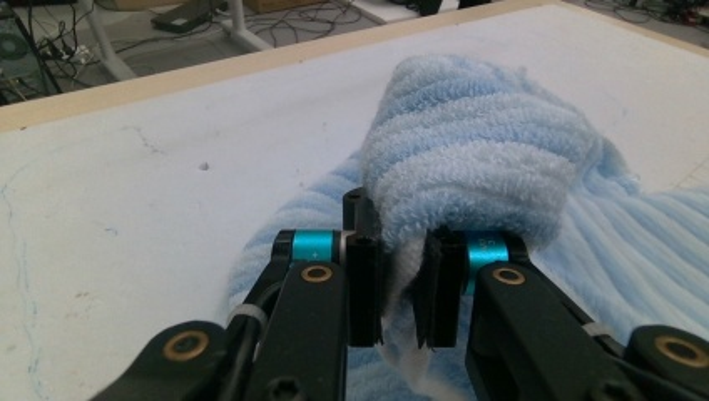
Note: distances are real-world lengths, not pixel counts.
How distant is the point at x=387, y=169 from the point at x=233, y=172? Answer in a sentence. In the real scene, the point at x=233, y=172 and the point at x=387, y=169 are separated by 14.2 centimetres, point to point.
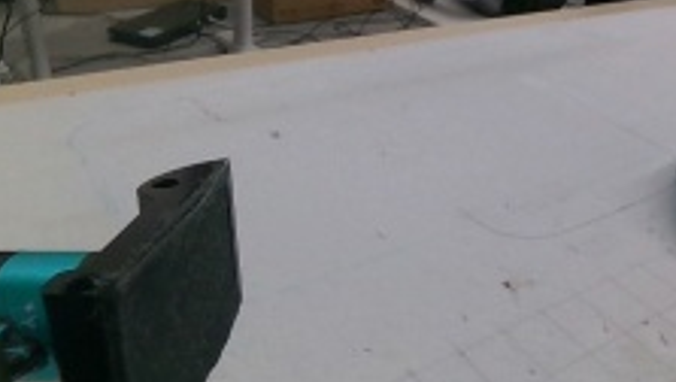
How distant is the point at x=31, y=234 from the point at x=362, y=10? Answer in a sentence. In the real scene, the point at x=362, y=10 and the point at x=31, y=234 are separated by 237.4 centimetres, point to point.
